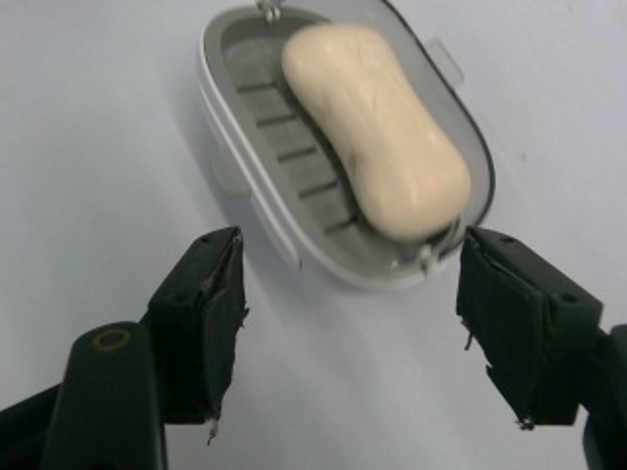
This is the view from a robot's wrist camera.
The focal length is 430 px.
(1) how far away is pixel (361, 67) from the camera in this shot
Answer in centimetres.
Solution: 16.5cm
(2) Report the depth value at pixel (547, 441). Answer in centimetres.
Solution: 18.8cm
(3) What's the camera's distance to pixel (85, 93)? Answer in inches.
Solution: 8.2in
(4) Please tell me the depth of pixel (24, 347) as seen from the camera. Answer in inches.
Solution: 7.2in
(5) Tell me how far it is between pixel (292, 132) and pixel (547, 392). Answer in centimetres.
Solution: 13.0cm
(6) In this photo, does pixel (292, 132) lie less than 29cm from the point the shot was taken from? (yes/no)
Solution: yes
